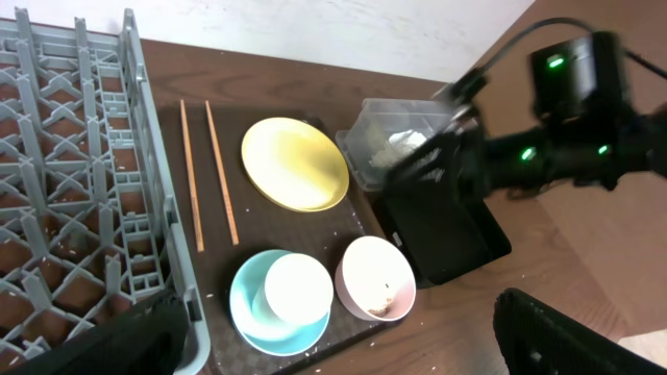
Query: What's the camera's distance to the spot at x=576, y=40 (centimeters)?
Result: 27.7 cm
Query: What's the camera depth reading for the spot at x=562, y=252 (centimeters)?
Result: 83.0 cm
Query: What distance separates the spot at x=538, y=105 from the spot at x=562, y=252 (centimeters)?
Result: 68.4 cm
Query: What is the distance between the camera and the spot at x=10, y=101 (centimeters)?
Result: 38.5 cm
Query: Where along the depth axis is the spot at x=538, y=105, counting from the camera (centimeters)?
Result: 30.8 cm
